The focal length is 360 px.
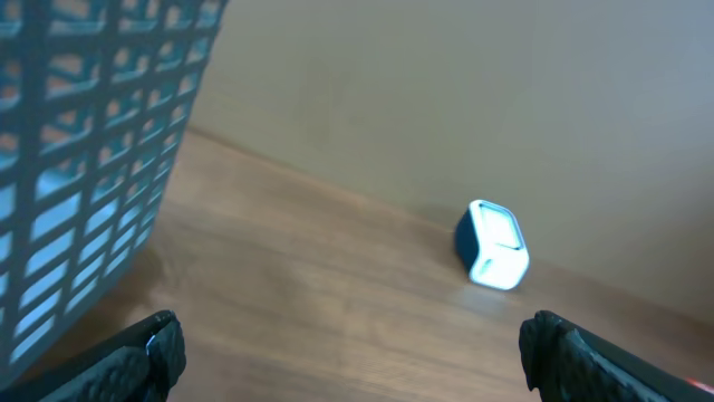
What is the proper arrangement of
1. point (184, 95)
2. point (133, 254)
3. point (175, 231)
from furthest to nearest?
point (175, 231), point (133, 254), point (184, 95)

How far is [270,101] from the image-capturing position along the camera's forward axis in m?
0.568

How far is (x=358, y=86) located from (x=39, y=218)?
46.9cm

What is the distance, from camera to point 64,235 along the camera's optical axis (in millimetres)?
175

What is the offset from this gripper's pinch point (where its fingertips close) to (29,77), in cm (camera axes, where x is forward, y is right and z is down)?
(1.8, -10.3, -7.3)

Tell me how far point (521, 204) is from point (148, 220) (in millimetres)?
614

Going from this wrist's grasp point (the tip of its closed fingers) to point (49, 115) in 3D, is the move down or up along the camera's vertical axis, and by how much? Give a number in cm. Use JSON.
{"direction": "up", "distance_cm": 6.5}

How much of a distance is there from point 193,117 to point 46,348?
417 mm

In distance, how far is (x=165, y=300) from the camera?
0.309 meters

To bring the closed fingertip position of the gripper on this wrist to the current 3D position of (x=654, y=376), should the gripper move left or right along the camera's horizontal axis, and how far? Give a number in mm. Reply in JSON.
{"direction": "right", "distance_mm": 52}

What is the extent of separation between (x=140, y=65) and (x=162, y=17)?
25 millimetres

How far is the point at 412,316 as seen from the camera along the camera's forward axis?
16.71 inches

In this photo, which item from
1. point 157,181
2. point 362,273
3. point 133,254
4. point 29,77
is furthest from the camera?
point 362,273

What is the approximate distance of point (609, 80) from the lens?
0.566 metres

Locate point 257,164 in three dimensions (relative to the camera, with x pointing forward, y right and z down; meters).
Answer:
(0.585, -0.164, -0.060)

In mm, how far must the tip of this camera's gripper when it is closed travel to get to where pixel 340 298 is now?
315

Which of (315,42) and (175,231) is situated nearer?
(175,231)

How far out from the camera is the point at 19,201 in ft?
0.442

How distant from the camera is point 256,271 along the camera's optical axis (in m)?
0.382

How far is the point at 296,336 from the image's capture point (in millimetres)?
333

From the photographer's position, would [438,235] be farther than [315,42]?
Yes

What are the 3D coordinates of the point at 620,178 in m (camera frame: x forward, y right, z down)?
(0.656, 0.479, -0.044)

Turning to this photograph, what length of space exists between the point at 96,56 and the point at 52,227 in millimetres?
81

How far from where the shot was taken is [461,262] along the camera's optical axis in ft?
1.921

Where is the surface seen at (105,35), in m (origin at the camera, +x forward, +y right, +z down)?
(0.137, -0.097, -0.064)

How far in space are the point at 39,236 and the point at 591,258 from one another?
87.0cm
